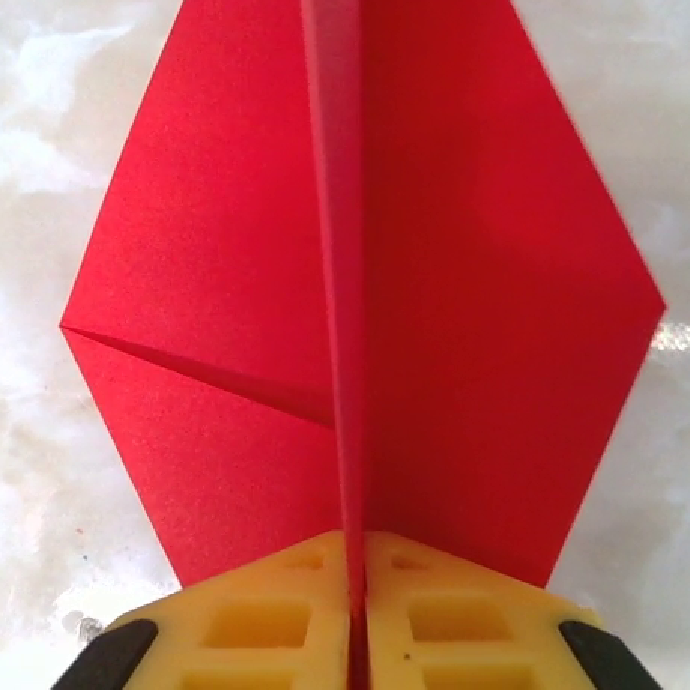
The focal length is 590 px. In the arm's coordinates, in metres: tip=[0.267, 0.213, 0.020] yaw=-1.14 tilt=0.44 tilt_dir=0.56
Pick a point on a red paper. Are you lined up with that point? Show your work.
Red paper: at (396, 262)
Going straight down, the gripper lands at: (366, 533)
Gap right in the picture ≈ 0.006 m
Gap up in the picture ≈ 0.048 m
Picture right, in the arm's axes = (cos(yaw), sin(yaw)) = (cos(-1.14), sin(-1.14)) = (0.418, -0.909)
Picture up, in the arm's axes = (-sin(yaw), cos(yaw)) = (0.909, 0.418)
Move = gap right * picture right + gap up * picture up = 0.006 * (0.418, -0.909) + 0.048 * (0.909, 0.418) = (0.046, 0.015) m
Target = tip + move = (0.267, 0.213) + (0.046, 0.015) = (0.313, 0.228) m
Length of the move = sqrt(0.046^2 + 0.015^2) = 0.048 m
Lined up (within 0.02 m)? 0.048 >= 0.02, so no
